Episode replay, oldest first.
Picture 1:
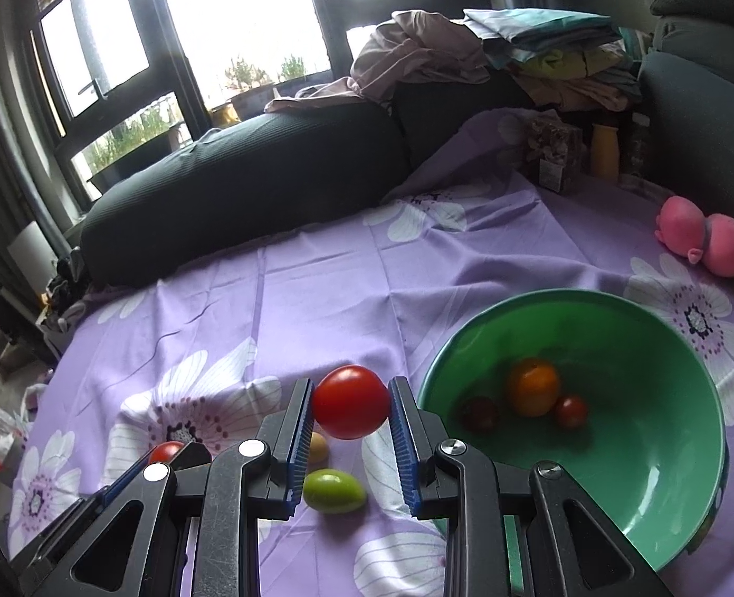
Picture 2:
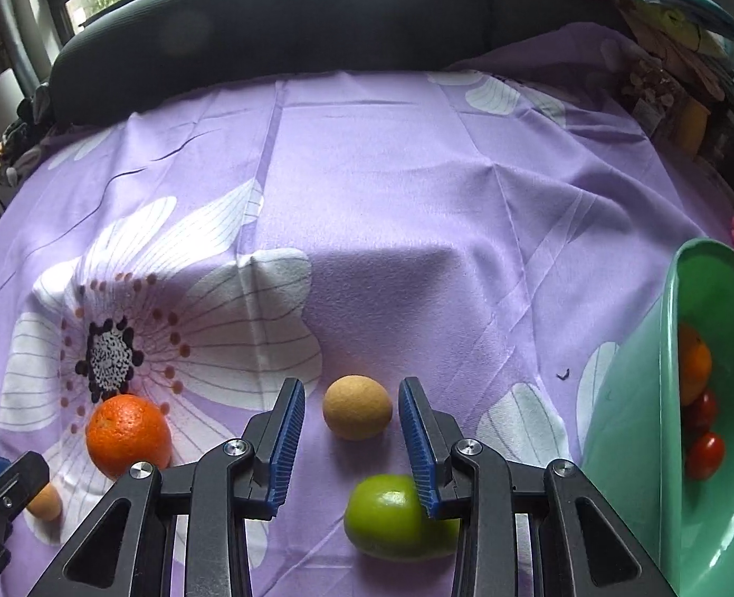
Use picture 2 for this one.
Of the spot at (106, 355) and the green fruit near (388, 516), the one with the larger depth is the spot at (106, 355).
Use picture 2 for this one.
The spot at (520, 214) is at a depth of 18.5 centimetres.
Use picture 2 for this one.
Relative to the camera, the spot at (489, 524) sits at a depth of 5.1 centimetres.
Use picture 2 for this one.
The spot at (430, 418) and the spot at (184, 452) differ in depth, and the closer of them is the spot at (430, 418).
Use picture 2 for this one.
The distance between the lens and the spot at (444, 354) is 12.8 centimetres.
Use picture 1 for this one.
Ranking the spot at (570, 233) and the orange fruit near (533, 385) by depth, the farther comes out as the spot at (570, 233).
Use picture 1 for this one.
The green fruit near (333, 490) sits 18.7 centimetres from the camera.
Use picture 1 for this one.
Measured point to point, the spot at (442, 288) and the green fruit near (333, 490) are 22.1 centimetres apart.
